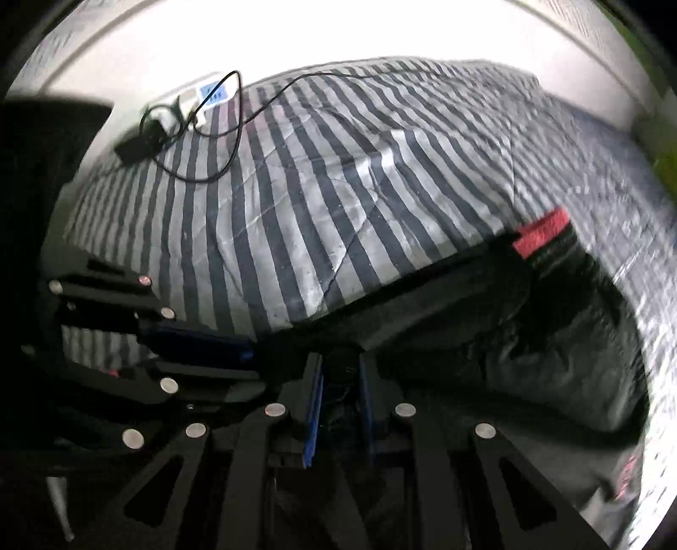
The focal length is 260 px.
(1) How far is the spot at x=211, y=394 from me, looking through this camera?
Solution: 0.089 m
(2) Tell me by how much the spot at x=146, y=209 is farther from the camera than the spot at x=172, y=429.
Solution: 0.114 m
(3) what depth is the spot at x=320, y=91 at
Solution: 0.234 m
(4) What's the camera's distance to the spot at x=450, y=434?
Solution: 0.065 m
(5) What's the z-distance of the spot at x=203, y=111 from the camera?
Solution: 0.228 m
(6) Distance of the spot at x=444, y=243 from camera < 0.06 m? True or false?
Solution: false
